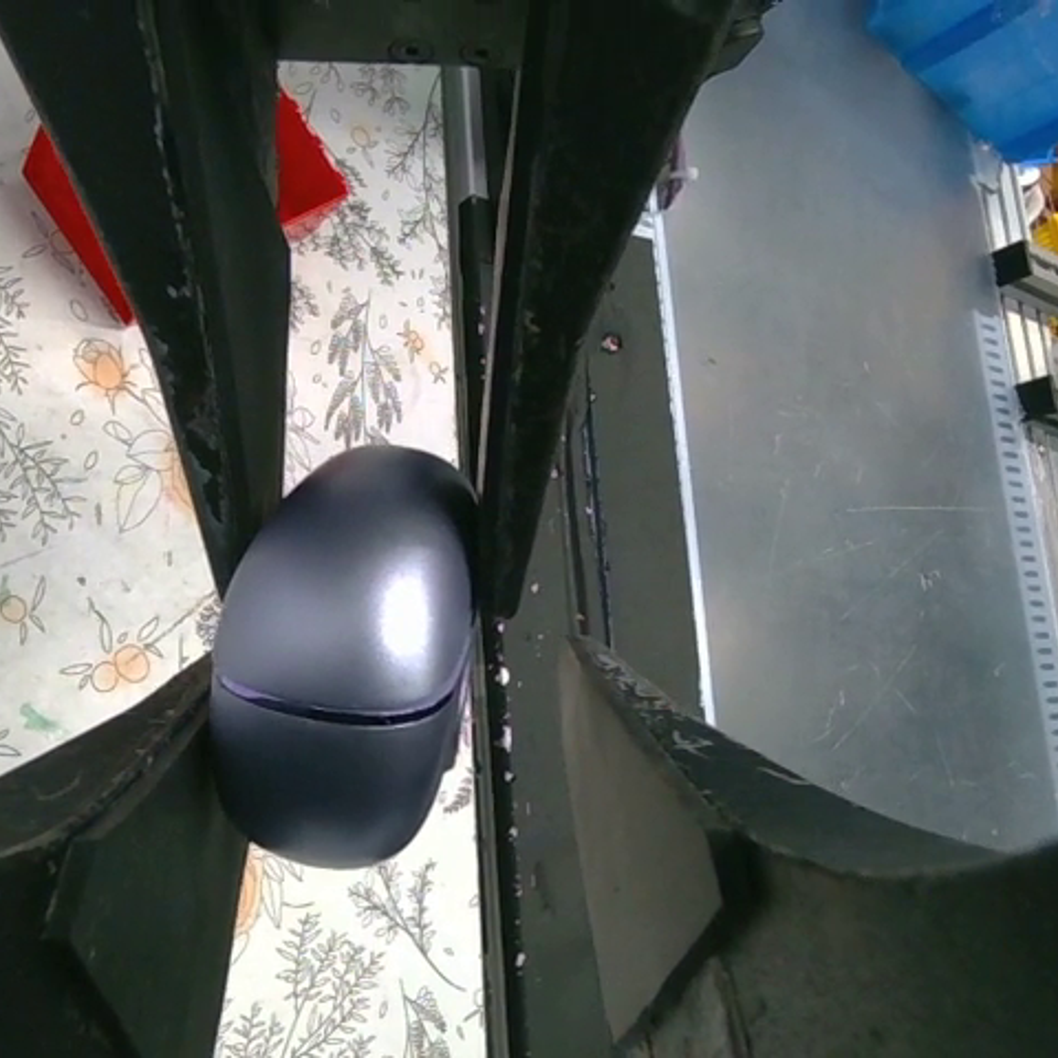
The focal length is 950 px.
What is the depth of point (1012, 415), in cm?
70.5
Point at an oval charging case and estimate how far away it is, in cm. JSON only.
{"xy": [347, 618], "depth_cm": 10.1}
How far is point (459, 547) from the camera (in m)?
0.112
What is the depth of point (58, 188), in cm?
31.9
